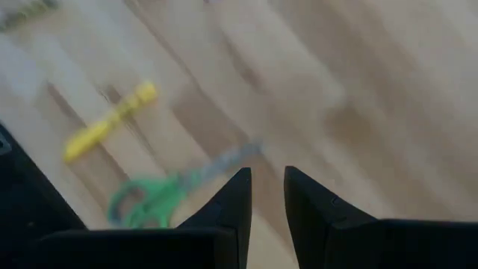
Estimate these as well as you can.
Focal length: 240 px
how far ahead of the gripper tips is the green scissors seen at column 161, row 192 along its axis
Answer: The approach-axis offset between the TCP and the green scissors seen at column 161, row 192 is 123 mm.
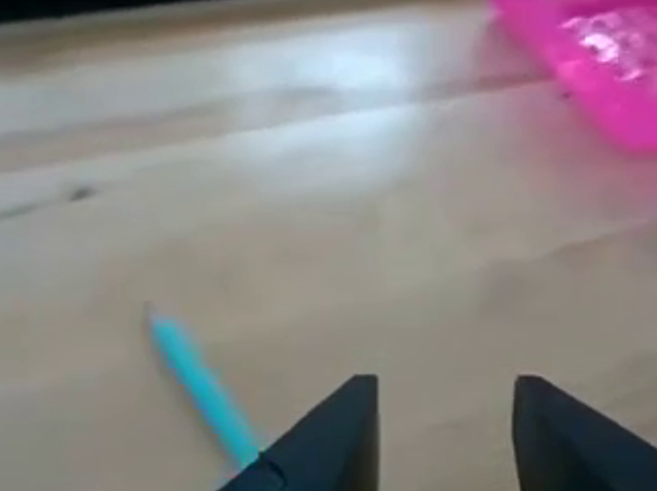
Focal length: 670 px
how far ahead of the gripper tips is the blue pencil seen at column 209, row 383 along its axis
Answer: The approach-axis offset between the TCP and the blue pencil seen at column 209, row 383 is 64 mm.
